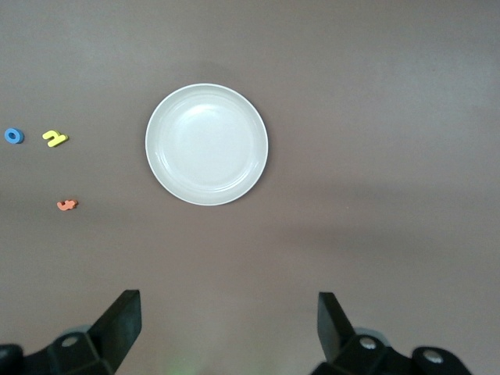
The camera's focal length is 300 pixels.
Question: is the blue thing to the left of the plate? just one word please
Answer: yes

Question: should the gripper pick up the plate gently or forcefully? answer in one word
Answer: gently

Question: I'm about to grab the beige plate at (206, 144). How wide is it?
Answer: 7.8 inches

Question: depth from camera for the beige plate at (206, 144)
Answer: 20.0 inches

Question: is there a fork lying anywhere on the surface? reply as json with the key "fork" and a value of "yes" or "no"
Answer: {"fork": "no"}

